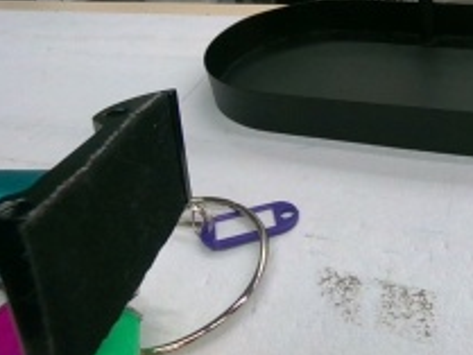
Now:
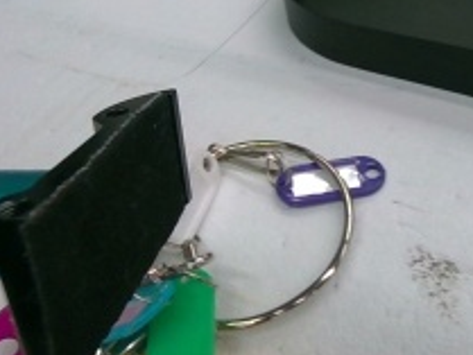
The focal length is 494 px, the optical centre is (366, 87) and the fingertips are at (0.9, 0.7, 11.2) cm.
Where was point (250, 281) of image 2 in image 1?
[174, 316]
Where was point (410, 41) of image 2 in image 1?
[318, 102]
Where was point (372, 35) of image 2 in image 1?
[285, 100]
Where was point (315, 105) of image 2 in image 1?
[238, 165]
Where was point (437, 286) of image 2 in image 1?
[342, 297]
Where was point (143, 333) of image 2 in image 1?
out of view
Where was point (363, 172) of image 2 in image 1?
[279, 215]
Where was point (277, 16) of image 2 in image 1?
[205, 98]
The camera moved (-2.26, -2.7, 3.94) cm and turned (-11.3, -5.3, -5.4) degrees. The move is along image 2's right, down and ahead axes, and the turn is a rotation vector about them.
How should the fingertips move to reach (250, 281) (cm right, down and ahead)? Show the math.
Same point in image 1: (174, 316)
Lens distortion: small
Without the rotation = (174, 316) rotated by (11.3, 5.3, 5.4) degrees = (221, 186)
Disparity in y = 186 - 281 = -95 px
Pixels from centre = 186 - 87 = 99 px
Depth = (focal length × move down - pixels from centre × move ahead) / disparity = (494 × (-2.7) - 99 × 3.94) / (-95) = (-1333.8 - 390.06) / (-95) = -1723.86 / (-95) = 18.1 cm
Right of the camera = (x - centre x) × depth / focal length = (250 - 366) × 18.1 / 494 = -4.3 cm
Down from the camera = (y - centre y) × depth / focal length = (281 - 87) × 18.1 / 494 = 7.1 cm
From the fingertips = (right, down, depth) - fingertips = (-4.3, 7.1, 18.1) - (0.9, 0.7, 11.2) = (-5.2, 6.4, 6.9) cm
Between the fingers? no
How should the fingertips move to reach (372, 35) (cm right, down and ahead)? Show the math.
Same point in image 1: (285, 100)
Lens distortion: small
Without the rotation = (285, 100) rotated by (11.3, 5.3, 5.4) degrees = (334, -3)
Disparity in x = 334 - 372 = -38 px
Pixels from centre = 334 - 366 = -32 px
Depth = (focal length × move right - pixels from centre × move ahead) / disparity = (494 × (-2.26) - (-32) × 3.94) / (-38) = (-1116.44 - (-126.08)) / (-38) = -990.36 / (-38) = 26.1 cm
Right of the camera = (x - centre x) × depth / focal length = (372 - 366) × 26.1 / 494 = 0.3 cm
Down from the camera = (y - centre y) × depth / focal length = (35 - 87) × 26.1 / 494 = -2.7 cm
From the fingertips = (right, down, depth) - fingertips = (0.3, -2.7, 26.1) - (0.9, 0.7, 11.2) = (-0.6, -3.4, 14.9) cm
Between the fingers? no
